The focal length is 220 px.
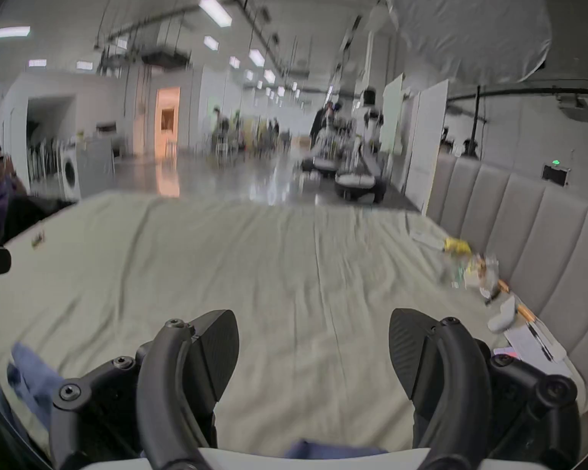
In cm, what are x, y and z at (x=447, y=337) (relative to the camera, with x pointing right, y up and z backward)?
(4.5, -3.3, -5.0)

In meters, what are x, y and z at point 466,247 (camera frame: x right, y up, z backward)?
(0.630, -0.061, -0.627)

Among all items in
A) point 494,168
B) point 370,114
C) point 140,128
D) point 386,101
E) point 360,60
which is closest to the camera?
point 494,168

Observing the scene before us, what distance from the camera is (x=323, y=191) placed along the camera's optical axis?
3.233m

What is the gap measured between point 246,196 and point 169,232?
2.367m

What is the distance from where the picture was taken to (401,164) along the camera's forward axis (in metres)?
3.398

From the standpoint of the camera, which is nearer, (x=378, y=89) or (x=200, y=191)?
(x=200, y=191)

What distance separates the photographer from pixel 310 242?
70.4 cm

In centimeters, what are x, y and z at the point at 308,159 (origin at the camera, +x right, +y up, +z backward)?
(26.7, 144.3, -396.7)

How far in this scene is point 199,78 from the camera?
17.730 feet

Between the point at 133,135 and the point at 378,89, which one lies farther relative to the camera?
the point at 133,135

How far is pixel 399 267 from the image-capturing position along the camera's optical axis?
58.2cm

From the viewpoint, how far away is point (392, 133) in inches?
126.42

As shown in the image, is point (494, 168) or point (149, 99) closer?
point (494, 168)

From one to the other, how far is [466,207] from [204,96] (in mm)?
7854

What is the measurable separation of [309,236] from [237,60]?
795.5 centimetres

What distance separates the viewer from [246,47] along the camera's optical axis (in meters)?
5.367

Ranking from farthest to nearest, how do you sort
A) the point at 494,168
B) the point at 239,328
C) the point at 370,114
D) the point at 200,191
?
the point at 200,191, the point at 370,114, the point at 494,168, the point at 239,328

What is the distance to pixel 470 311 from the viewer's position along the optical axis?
397 millimetres

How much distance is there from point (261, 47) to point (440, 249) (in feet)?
26.284

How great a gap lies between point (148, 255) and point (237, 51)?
8.105 m

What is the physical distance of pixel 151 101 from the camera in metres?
5.502

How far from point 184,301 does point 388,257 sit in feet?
1.889
